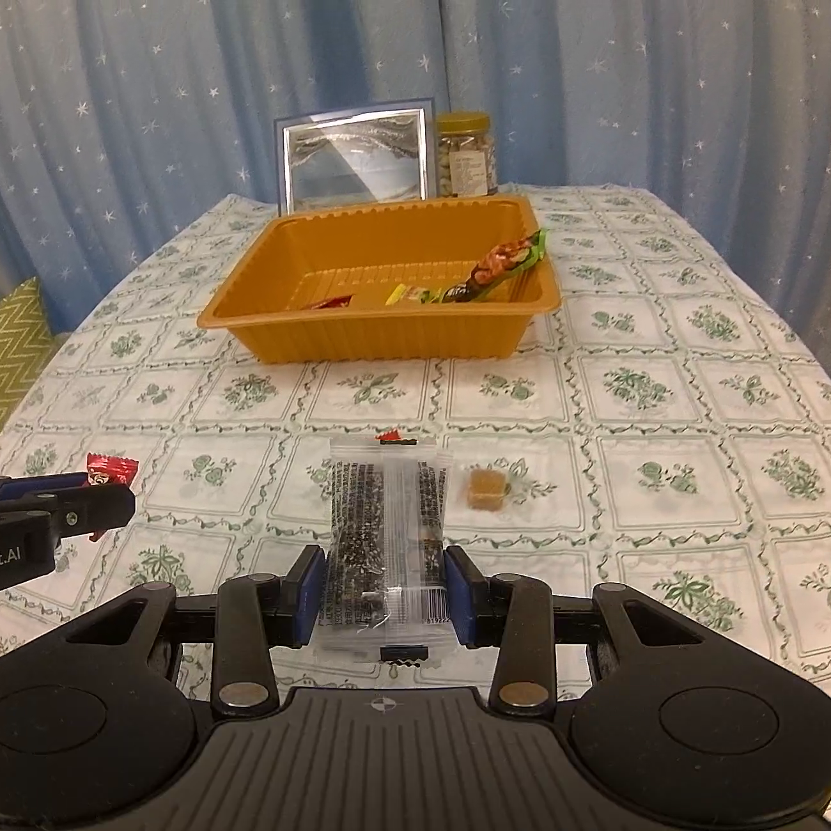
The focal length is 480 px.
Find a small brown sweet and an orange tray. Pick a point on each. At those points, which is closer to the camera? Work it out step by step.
Small brown sweet: at (485, 495), depth ≈ 26.0 cm
Orange tray: at (307, 257), depth ≈ 49.1 cm
Compare the depths: 26.0 < 49.1
Closer: small brown sweet
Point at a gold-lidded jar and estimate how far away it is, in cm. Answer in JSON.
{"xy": [467, 165], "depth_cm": 55.2}
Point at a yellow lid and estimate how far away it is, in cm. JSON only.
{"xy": [449, 122], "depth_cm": 51.6}
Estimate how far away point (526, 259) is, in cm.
32.3
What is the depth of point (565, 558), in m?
0.232
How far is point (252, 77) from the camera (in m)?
0.637
